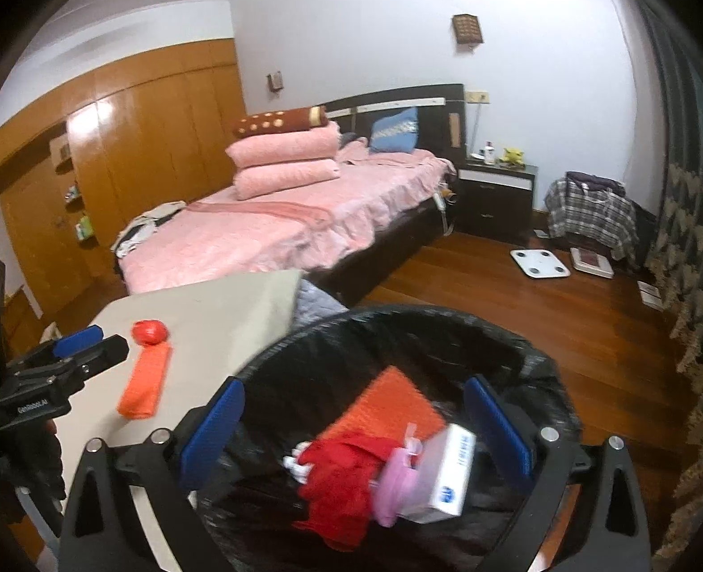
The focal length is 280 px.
Operator: which is deeper the bin at pixel (444,321) or the pink bed at pixel (274,236)
Robot: The pink bed.
Operator: Which one is closer to the lens, the white scale at pixel (540,262) or the pink mask at pixel (394,486), in this image?
Robot: The pink mask.
Operator: camera to the point at (287,84) distance pls
Robot: 236.5 cm.
Operator: What is the depth value of the dark nightstand at pixel (493,200)?
Robot: 142.4 cm.
Operator: Which is nearer to us in this shot, the red cloth at pixel (345,482) or the white box at pixel (444,477)?
Robot: The white box.
